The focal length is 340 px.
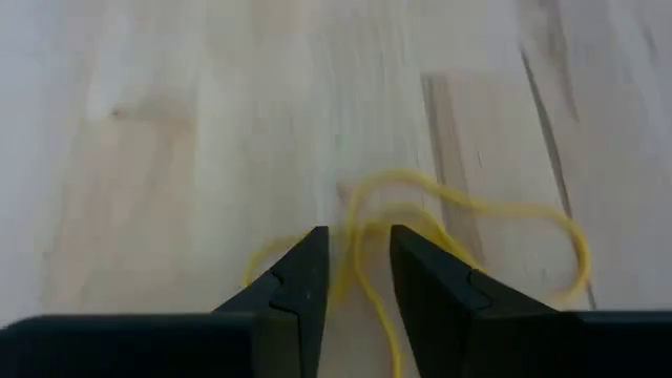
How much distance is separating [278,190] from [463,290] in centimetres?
8.0

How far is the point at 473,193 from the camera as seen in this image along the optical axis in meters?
0.132

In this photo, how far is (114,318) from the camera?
1.40 inches

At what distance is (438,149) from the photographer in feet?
0.449

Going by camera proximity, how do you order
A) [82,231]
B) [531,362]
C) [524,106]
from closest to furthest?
[531,362] < [82,231] < [524,106]

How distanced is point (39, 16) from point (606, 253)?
24.8cm

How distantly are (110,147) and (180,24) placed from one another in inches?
2.42

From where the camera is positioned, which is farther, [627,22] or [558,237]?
[627,22]

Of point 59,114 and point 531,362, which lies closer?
point 531,362

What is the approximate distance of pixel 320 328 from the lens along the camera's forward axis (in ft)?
0.289

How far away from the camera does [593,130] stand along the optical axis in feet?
0.467

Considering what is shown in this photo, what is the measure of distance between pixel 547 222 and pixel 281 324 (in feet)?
0.396

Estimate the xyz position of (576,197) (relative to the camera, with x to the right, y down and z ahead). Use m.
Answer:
(0.095, 0.003, 0.133)

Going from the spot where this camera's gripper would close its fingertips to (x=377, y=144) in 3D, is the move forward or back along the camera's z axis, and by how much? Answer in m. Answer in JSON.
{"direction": "forward", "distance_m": 0.027}

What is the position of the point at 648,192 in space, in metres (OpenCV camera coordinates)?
(0.125, 0.001, 0.135)

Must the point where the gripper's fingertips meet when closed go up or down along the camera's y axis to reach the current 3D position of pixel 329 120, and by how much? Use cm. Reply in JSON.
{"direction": "up", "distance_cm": 4.6}

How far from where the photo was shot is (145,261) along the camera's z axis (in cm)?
11.9

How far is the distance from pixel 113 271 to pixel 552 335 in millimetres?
129

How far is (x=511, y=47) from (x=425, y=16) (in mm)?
41

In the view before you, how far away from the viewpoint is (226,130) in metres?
0.135

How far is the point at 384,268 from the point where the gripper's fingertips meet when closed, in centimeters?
1.8

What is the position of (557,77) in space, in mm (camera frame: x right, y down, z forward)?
(98, -49, 150)

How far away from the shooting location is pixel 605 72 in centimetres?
15.2

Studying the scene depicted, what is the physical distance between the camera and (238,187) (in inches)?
5.06

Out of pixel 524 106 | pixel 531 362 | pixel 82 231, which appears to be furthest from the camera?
pixel 524 106

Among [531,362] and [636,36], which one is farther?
[636,36]

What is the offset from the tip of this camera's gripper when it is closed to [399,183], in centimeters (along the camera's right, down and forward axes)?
(1.5, -2.1, 2.3)
